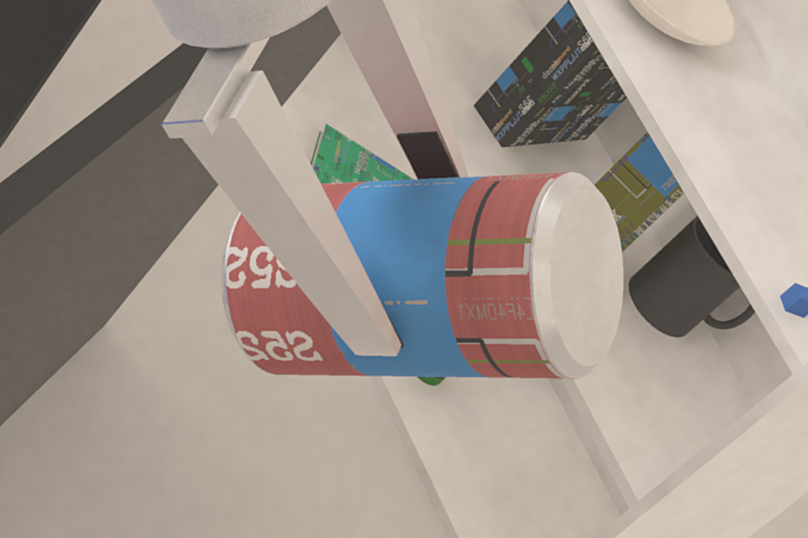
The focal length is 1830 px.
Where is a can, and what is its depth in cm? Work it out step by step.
Pixel: (447, 281)
Opposite edges: (221, 275), (623, 275)
Apparent span = 623 - 221 = 402 px
Physical span ~ 13.4 cm
Depth = focal length * physical span / apparent span = 1830 * 13.4 / 402 = 61.0 cm
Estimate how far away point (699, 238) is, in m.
2.08
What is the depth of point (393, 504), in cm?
201.6
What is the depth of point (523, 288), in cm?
55.7
